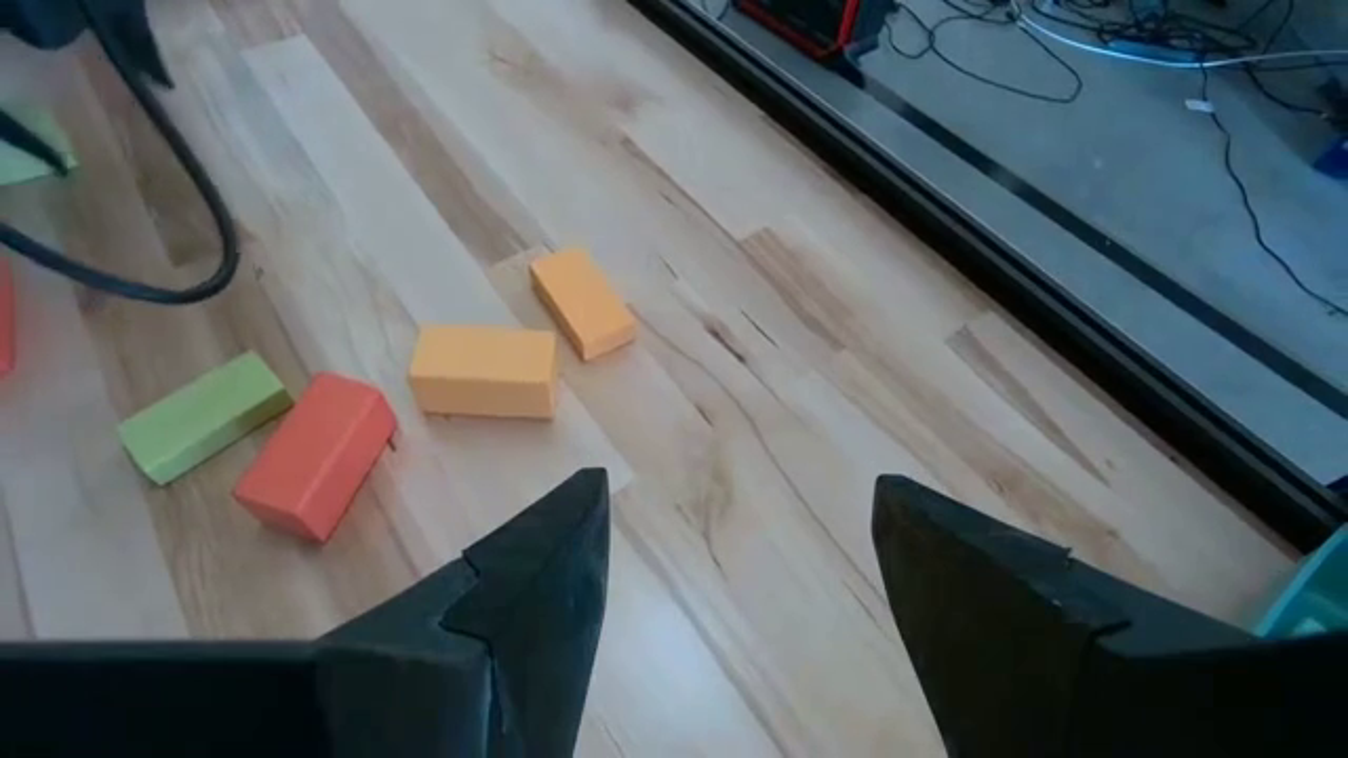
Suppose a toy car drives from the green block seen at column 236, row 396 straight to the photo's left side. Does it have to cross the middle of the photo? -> No.
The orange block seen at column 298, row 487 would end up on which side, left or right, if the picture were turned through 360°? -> Left.
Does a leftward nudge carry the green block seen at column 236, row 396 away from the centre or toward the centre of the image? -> Away from the centre.
